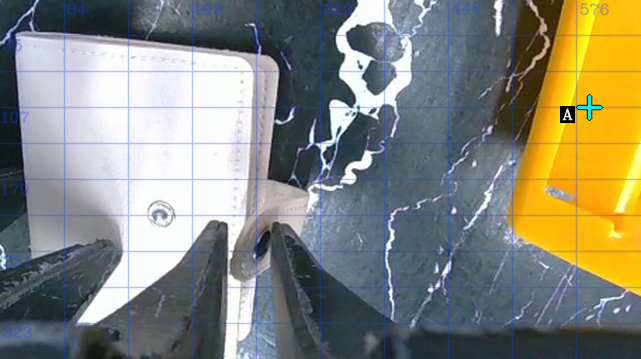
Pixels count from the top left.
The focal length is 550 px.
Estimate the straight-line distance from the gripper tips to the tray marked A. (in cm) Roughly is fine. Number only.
9

